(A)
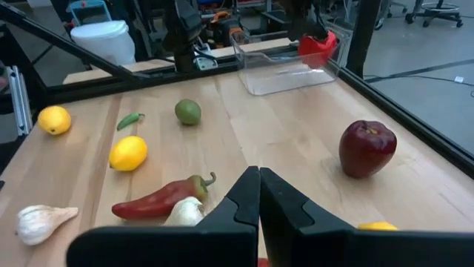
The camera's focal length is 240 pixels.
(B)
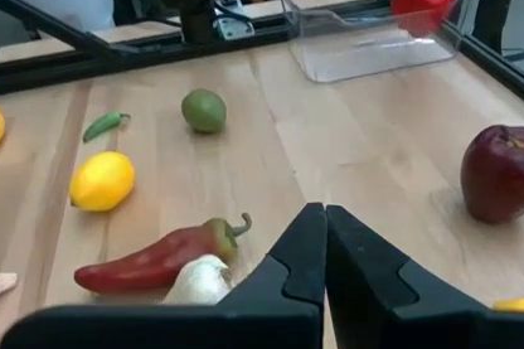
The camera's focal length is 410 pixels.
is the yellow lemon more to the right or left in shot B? left
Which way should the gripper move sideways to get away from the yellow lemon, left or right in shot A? right
